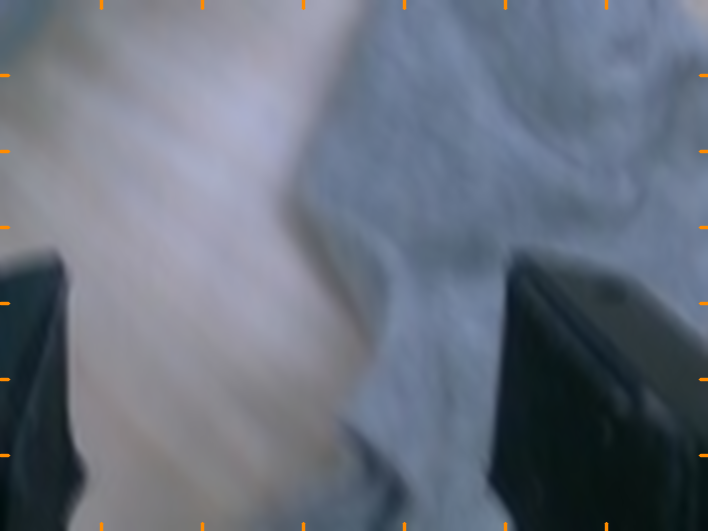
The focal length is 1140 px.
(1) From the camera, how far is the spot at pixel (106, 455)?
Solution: about 20.6 cm
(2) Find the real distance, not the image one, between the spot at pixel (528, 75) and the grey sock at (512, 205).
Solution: about 2.4 cm
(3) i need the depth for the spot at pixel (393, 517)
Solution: about 20.8 cm
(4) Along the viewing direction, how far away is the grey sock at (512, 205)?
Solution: about 21.2 cm
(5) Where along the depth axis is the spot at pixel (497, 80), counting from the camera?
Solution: about 21.1 cm
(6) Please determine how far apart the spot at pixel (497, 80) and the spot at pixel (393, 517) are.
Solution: about 8.1 cm
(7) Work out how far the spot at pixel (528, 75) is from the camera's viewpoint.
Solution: about 21.1 cm
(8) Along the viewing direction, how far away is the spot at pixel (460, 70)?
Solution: about 21.0 cm
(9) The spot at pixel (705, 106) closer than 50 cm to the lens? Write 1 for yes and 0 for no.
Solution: 1
